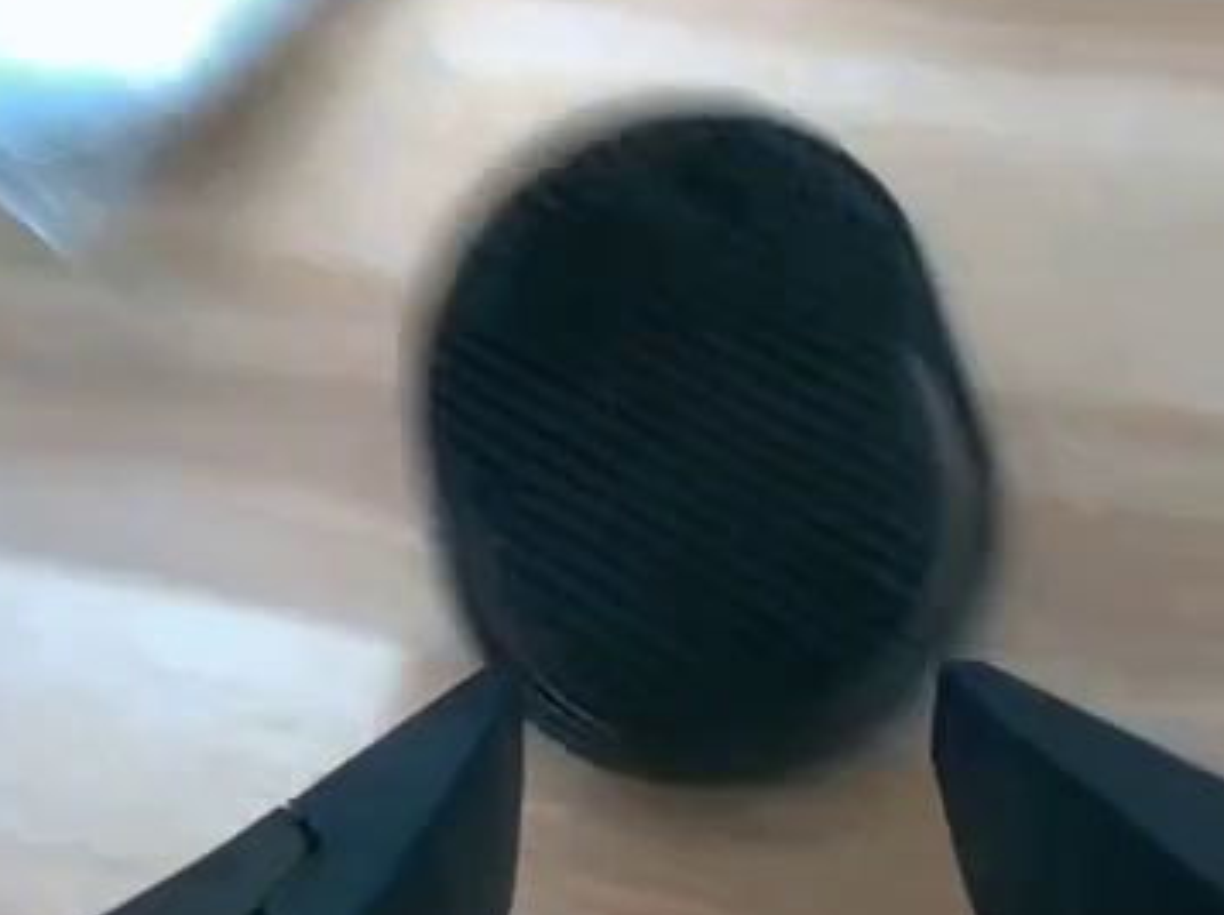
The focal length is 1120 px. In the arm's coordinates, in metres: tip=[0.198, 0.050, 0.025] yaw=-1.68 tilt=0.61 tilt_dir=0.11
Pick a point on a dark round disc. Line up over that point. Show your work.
Dark round disc: pixel (704, 440)
Spot straight below the gripper: (767, 721)
Offset right in the image ≈ -0.008 m
Offset up in the image ≈ 0.040 m
Image right, in the arm's axes = (cos(yaw), sin(yaw)) = (cos(-1.68), sin(-1.68)) = (-0.109, -0.994)
Image up, in the arm's axes = (-sin(yaw), cos(yaw)) = (0.994, -0.109)
Move = offset right · image right + offset up · image up = -0.008 · (-0.109, -0.994) + 0.040 · (0.994, -0.109) = (0.041, 0.004) m
Goal = tip + move = (0.198, 0.050) + (0.041, 0.004) = (0.239, 0.054) m
Length of the move = √(0.041² + 0.004²) = 0.041 m
Already lined up (within 0.02 m)? 0.041 ≥ 0.02, so no
